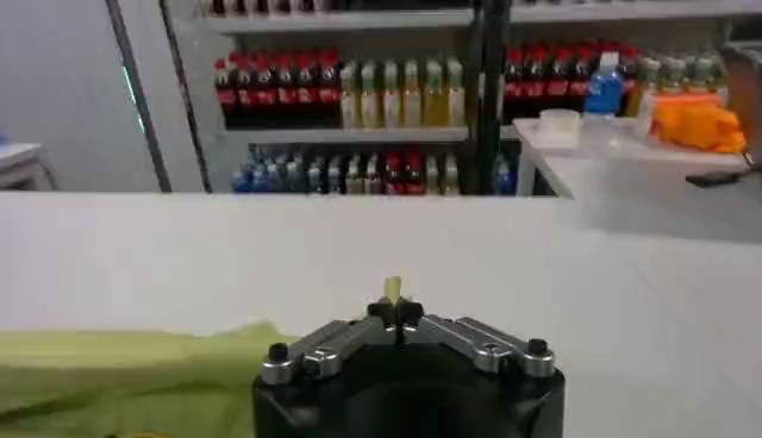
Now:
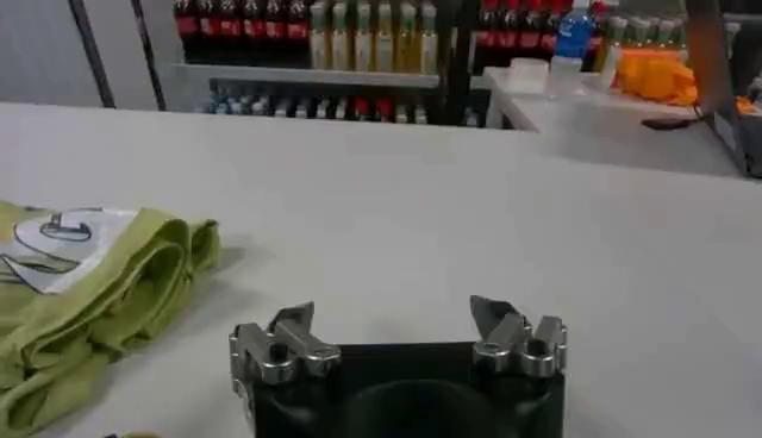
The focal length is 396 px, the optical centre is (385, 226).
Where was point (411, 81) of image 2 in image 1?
[440, 135]
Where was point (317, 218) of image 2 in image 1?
[342, 317]
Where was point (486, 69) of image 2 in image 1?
[515, 122]
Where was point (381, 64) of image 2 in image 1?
[410, 120]
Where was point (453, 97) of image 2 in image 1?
[483, 144]
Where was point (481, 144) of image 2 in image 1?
[509, 214]
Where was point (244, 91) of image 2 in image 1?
[280, 151]
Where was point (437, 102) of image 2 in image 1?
[467, 153]
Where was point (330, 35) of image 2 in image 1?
[359, 97]
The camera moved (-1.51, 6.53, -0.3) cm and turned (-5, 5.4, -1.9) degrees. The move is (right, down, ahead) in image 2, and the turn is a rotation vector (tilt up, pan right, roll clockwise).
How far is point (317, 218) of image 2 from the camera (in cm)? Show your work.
Same point in image 1: (342, 317)
Lens distortion: small
Corrected for the turn = (342, 317) rotated by (5, -5.4, 1.9) degrees = (302, 280)
Disparity in y = 280 - 218 = 62 px
Pixels from centre = 280 - 226 = 54 px
Depth = (focal length · move down - pixels from centre · move ahead) / disparity = (396 · 6.53 - 54 · (-0.3)) / 62 = (2585.88 - (-16.2)) / 62 = 2602.08 / 62 = 42.0 cm
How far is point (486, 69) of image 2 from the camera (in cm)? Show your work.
Same point in image 1: (515, 122)
Lens distortion: small
Corrected for the turn = (515, 122) rotated by (5, -5.4, 1.9) degrees = (482, 91)
Disparity in y = 91 - 69 = 22 px
Pixels from centre = 91 - 226 = -135 px
Depth = (focal length · move down - pixels from centre · move ahead) / disparity = (396 · 6.53 - (-135) · (-0.3)) / 22 = (2585.88 - 40.5) / 22 = 2545.38 / 22 = 115.7 cm
